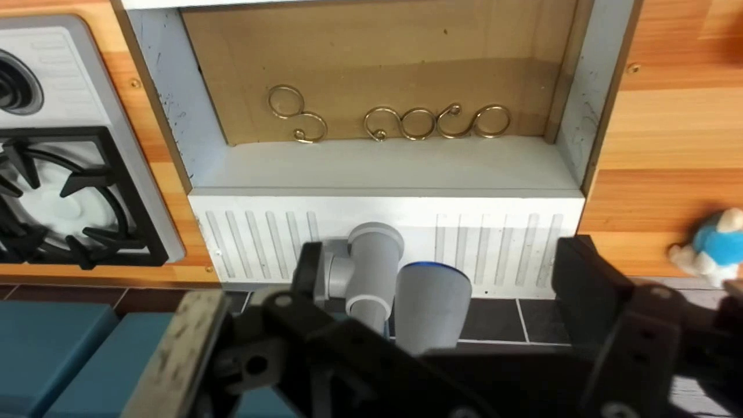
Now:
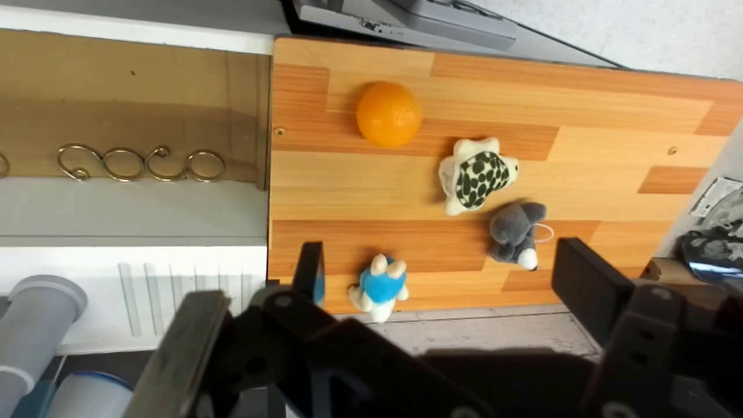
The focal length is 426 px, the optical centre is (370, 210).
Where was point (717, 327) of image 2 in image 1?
on the gripper
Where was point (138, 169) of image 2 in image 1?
[429, 128]
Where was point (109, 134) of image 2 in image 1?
[411, 96]
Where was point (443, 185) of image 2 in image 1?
out of view
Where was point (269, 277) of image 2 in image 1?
[579, 232]
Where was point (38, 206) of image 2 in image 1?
[363, 163]
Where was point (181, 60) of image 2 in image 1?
[492, 12]
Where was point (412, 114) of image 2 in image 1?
out of view
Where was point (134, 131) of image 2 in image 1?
[434, 90]
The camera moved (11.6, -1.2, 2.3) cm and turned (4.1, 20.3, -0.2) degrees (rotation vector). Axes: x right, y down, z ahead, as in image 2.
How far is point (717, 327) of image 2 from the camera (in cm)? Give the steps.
Match in image 1: it moves with the camera, so can't triangulate
Depth by eye ~ 11.0 cm
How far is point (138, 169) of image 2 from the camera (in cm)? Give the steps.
Match in image 1: (429, 128)
Lens distortion: small
Corrected for the turn = (429, 128) rotated by (-4.1, -20.3, 0.2) degrees = (277, 159)
Shift in x = 277 - 138 = 139 px
Pixels from centre = 277 - 370 = -93 px
Depth = (focal length * move right - pixels from centre * move ahead) / shift = (426 * 11.6 - (-93) * 2.3) / 139 = (4941.6 - (-213.9)) / 139 = 5155.5 / 139 = 37.1 cm
